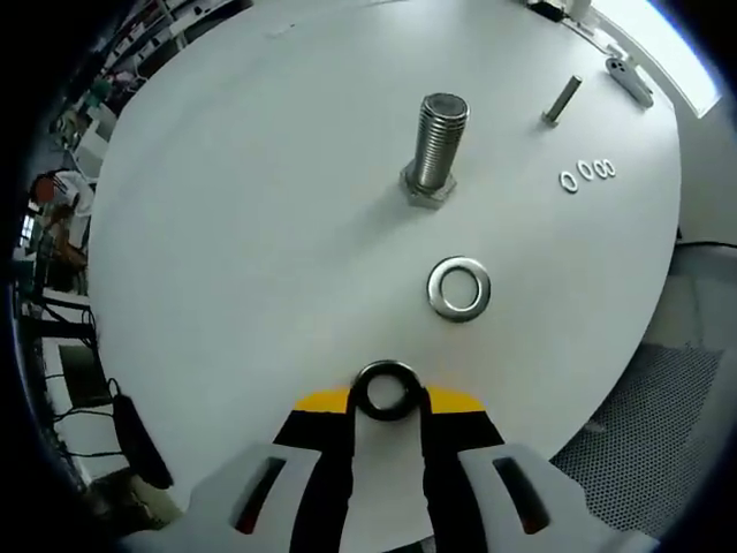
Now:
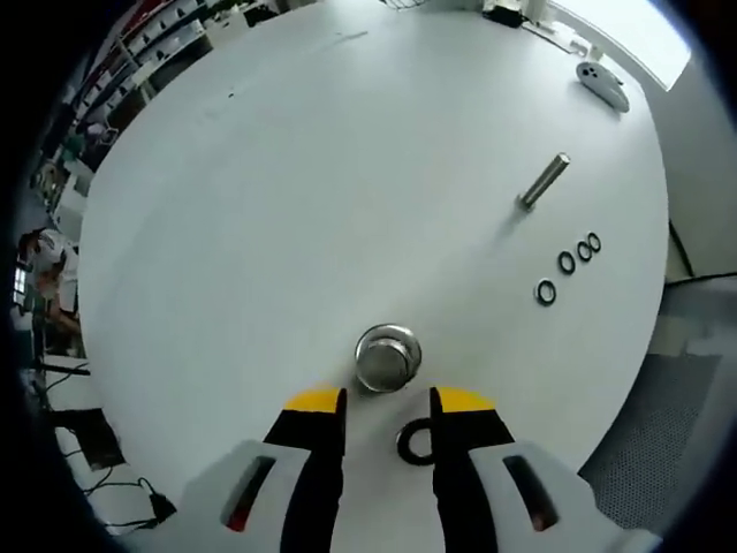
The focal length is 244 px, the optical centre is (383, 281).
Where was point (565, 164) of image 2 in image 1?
[579, 82]
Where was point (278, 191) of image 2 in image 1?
[338, 77]
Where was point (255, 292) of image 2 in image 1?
[304, 137]
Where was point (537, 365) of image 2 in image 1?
[567, 241]
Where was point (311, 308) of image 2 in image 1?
[359, 147]
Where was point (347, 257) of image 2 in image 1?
[398, 118]
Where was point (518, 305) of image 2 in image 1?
[546, 184]
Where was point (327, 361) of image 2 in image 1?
[367, 189]
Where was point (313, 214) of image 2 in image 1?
[370, 91]
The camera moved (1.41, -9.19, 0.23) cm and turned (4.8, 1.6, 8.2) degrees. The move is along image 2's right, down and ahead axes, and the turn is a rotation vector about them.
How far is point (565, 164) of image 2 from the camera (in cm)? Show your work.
In image 1: (579, 82)
Lens distortion: too large to triangulate
Estimated depth ≈ 10.3 cm
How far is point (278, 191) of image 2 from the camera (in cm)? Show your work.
In image 1: (338, 77)
Lens distortion: too large to triangulate
Estimated depth ≈ 17.4 cm
